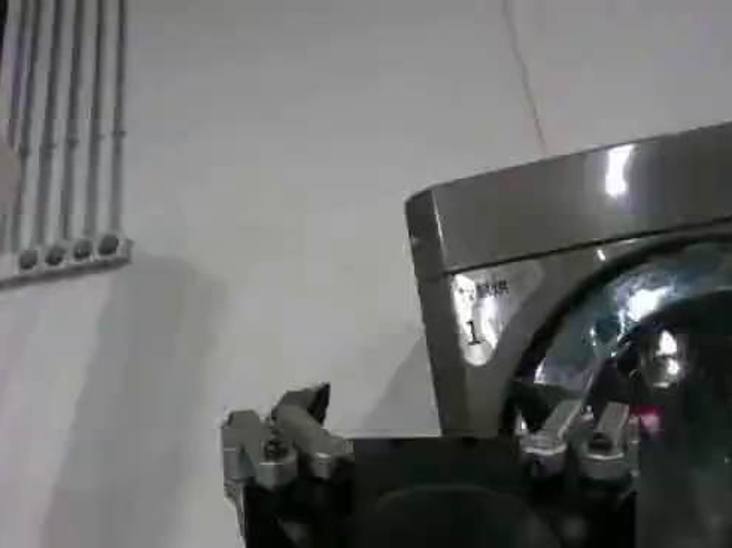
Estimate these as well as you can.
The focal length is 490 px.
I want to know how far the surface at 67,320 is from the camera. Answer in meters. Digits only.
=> 1.813
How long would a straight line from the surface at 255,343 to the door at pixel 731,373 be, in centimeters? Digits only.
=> 130.4
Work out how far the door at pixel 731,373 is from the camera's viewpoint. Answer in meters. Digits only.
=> 0.576
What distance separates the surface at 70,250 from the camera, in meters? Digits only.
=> 1.919
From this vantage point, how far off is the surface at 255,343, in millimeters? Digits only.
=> 1597
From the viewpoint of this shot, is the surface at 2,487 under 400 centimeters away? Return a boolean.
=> true
